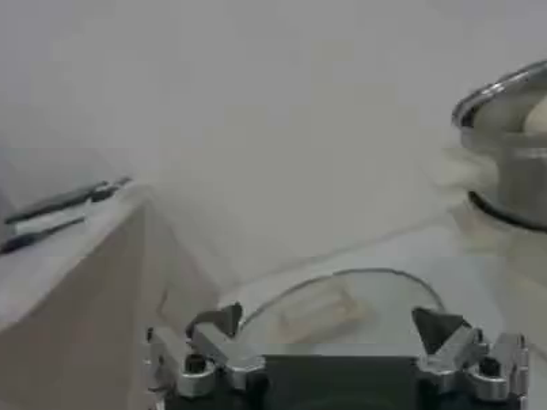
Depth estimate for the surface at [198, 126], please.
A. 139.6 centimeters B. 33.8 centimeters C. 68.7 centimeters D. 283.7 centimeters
C

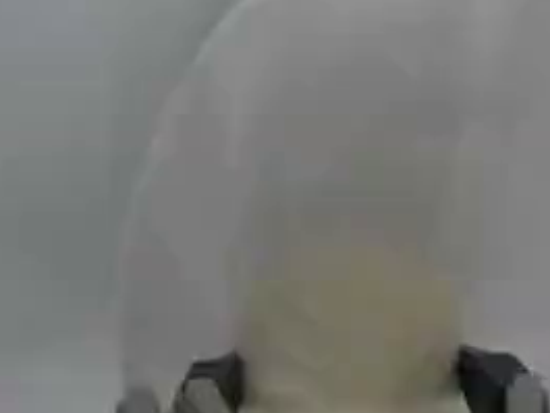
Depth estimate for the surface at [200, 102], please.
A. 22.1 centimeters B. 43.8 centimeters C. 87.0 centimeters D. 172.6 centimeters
A

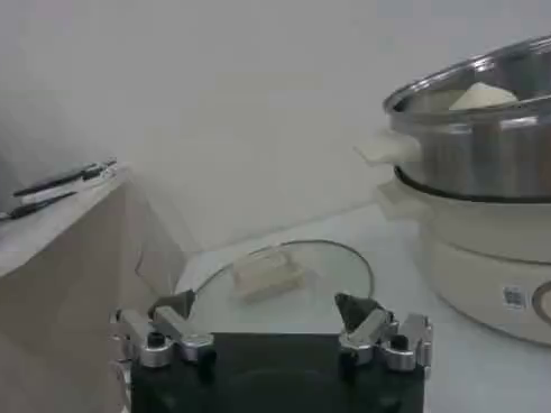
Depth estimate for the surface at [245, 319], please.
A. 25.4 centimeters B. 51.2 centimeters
B

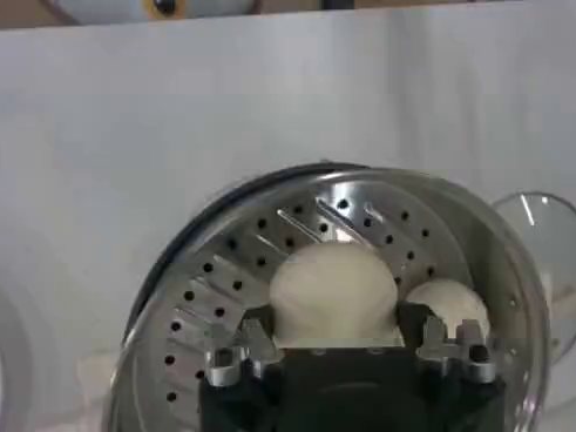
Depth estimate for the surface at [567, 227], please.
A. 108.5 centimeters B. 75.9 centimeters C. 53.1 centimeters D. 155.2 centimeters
C

